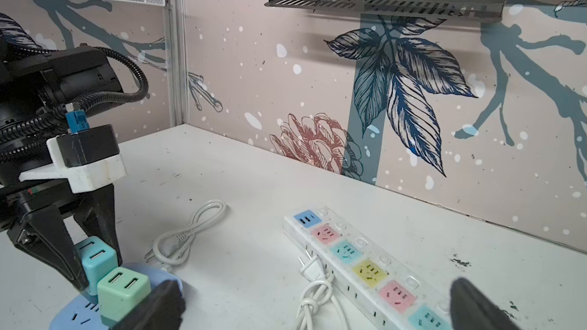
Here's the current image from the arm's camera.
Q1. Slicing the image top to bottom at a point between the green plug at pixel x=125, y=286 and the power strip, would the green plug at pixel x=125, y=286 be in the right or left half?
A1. left

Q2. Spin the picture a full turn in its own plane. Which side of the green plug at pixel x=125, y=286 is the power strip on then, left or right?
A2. right

